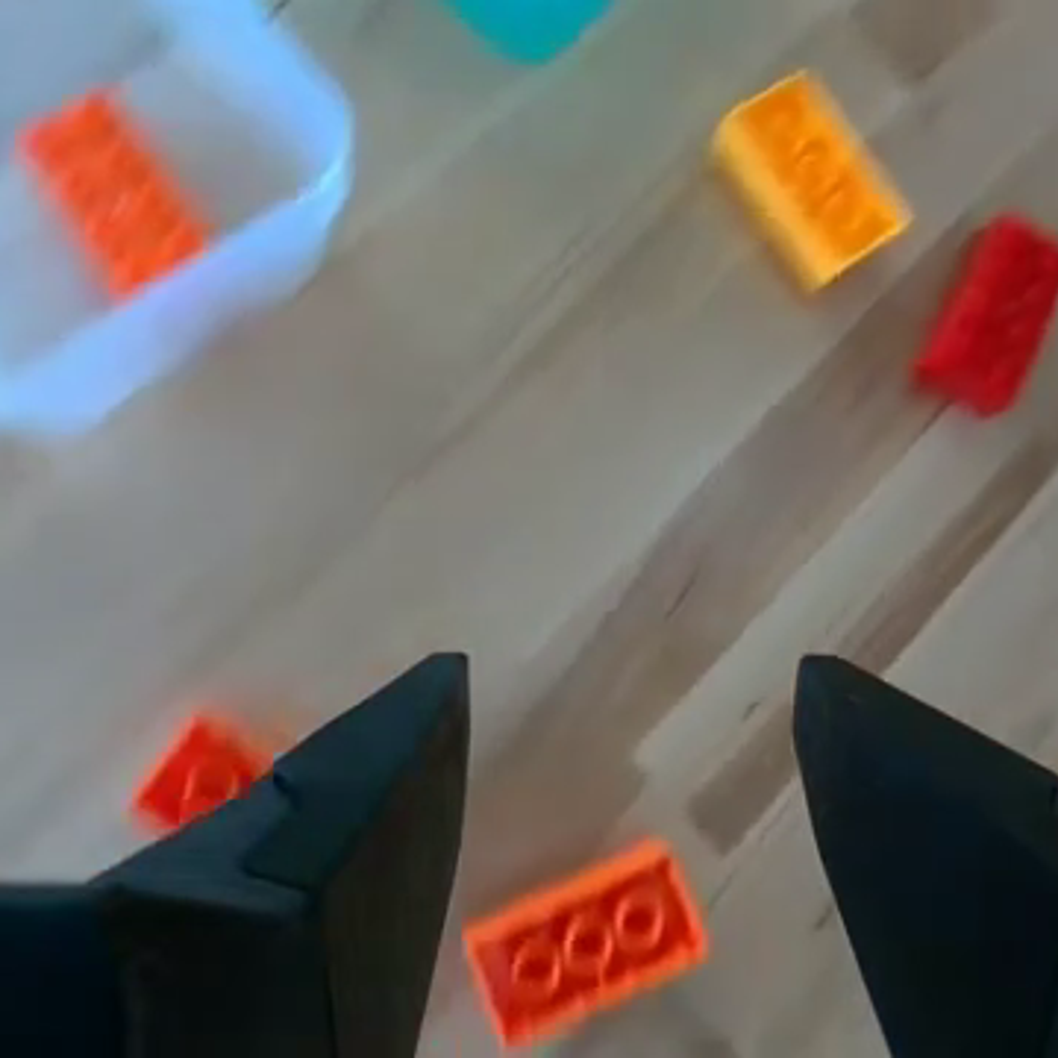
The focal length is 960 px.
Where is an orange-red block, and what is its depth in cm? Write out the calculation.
Position in the image: (586, 947)
Endpoints: (482, 992), (688, 892)
Size in the image = √((688 - 482)² + (992 - 892)²) = 229 px
Real size ≈ 6.5 cm
Distance = focal length · real size / size in the image = 960 · 6.5 / 229 = 27.2 cm
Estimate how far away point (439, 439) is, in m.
0.302
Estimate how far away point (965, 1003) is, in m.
0.072
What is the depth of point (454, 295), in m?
0.310
